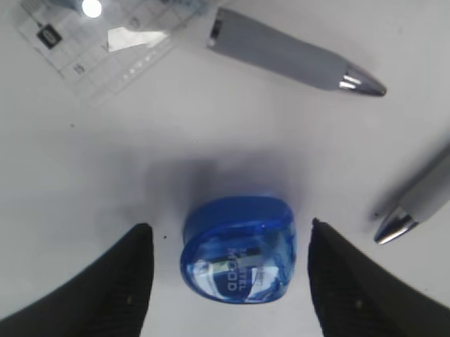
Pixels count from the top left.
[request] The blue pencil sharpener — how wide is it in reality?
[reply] 3.8 cm
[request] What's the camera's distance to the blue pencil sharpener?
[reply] 11.4 cm
